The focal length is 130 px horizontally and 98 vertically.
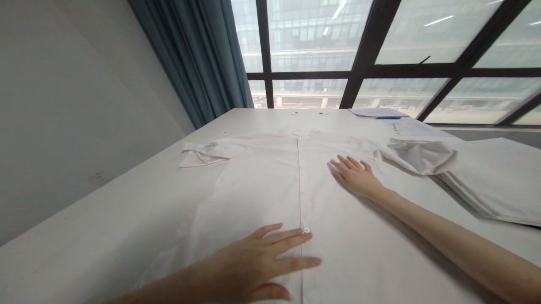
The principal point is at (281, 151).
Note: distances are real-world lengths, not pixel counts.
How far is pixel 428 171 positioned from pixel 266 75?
1.436 m

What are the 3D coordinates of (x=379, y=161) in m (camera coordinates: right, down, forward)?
(0.318, 0.043, 0.429)

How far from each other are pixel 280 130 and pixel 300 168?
30.9 cm

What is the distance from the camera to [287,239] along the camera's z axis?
22.8 cm

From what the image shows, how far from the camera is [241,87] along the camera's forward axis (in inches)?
45.55

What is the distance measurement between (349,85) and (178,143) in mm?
1464

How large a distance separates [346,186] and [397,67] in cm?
148.6

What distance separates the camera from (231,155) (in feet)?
1.534

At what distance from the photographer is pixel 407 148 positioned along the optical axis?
468 millimetres

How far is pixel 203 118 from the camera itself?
1.348m

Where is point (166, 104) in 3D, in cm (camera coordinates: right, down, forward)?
(-104.9, -57.7, 120.2)

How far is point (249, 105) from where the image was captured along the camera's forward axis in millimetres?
1275

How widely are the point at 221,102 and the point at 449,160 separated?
1.526 m

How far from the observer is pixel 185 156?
459 mm

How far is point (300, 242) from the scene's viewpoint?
22.7 centimetres

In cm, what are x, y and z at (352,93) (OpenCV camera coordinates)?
(67.1, -72.8, 123.9)

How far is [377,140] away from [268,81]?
3.886 feet

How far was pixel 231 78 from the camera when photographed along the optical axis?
3.663 ft
